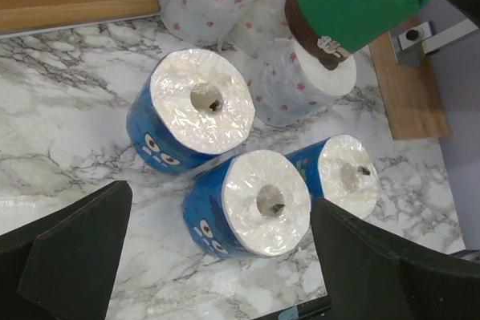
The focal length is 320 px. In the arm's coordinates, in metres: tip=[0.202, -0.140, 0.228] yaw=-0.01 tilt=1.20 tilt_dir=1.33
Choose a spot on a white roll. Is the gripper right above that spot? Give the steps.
White roll: at (209, 0)
Where the gripper would land: (117, 231)
Error right in the picture: about 0.060 m
Error up in the picture: about 0.257 m
Picture right, in the arm's axes = (cos(yaw), sin(yaw)) = (cos(-0.01), sin(-0.01)) = (1.000, -0.010)
Picture up, in the arm's axes = (-sin(yaw), cos(yaw)) = (0.010, 1.000)
Move = error right * picture right + error up * picture up = 0.060 * (1.000, -0.010) + 0.257 * (0.010, 1.000) = (0.063, 0.256) m
New position = tip + move = (0.202, -0.140) + (0.063, 0.256) = (0.265, 0.116) m
Length of the move = sqrt(0.063^2 + 0.256^2) = 0.264 m
Lined up (within 0.02 m)? 0.264 >= 0.02, so no
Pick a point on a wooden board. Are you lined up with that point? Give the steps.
Wooden board: at (11, 0)
Where the gripper would land: (117, 231)
Error right in the picture: about -0.127 m
Error up in the picture: about 0.226 m
Picture right, in the arm's axes = (cos(yaw), sin(yaw)) = (cos(-0.01), sin(-0.01)) = (1.000, -0.010)
Picture up, in the arm's axes = (-sin(yaw), cos(yaw)) = (0.010, 1.000)
Move = error right * picture right + error up * picture up = -0.127 * (1.000, -0.010) + 0.226 * (0.010, 1.000) = (-0.125, 0.227) m
New position = tip + move = (0.202, -0.140) + (-0.125, 0.227) = (0.077, 0.087) m
Length of the move = sqrt((-0.125)^2 + 0.227^2) = 0.259 m
Lined up (within 0.02 m)? 0.259 >= 0.02, so no
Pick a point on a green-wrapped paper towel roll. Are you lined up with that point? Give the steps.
Green-wrapped paper towel roll: at (337, 10)
Where the gripper would land: (117, 231)
Error right in the picture: about 0.165 m
Error up in the picture: about 0.222 m
Picture right, in the arm's axes = (cos(yaw), sin(yaw)) = (cos(-0.01), sin(-0.01)) = (1.000, -0.010)
Picture up, in the arm's axes = (-sin(yaw), cos(yaw)) = (0.010, 1.000)
Move = error right * picture right + error up * picture up = 0.165 * (1.000, -0.010) + 0.222 * (0.010, 1.000) = (0.167, 0.220) m
New position = tip + move = (0.202, -0.140) + (0.167, 0.220) = (0.369, 0.080) m
Length of the move = sqrt(0.167^2 + 0.220^2) = 0.276 m
Lined up (within 0.02 m)? 0.276 >= 0.02, so no
